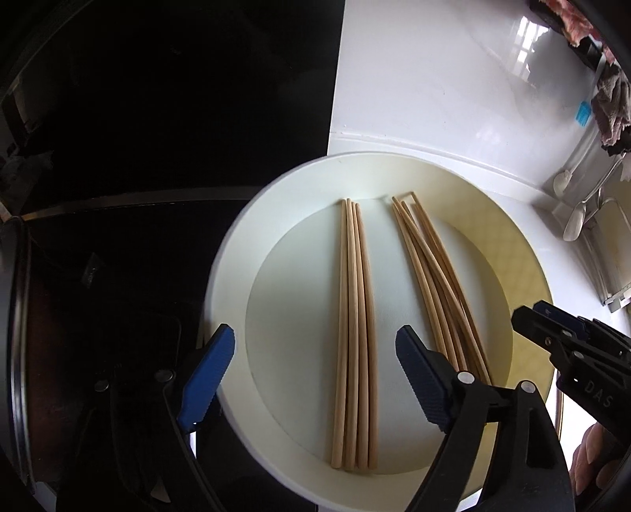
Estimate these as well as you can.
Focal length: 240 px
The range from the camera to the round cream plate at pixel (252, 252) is 17.8 cm.
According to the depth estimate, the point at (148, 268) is 21.1 cm from the camera.
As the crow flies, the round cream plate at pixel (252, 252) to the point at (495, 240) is 23.8 cm.
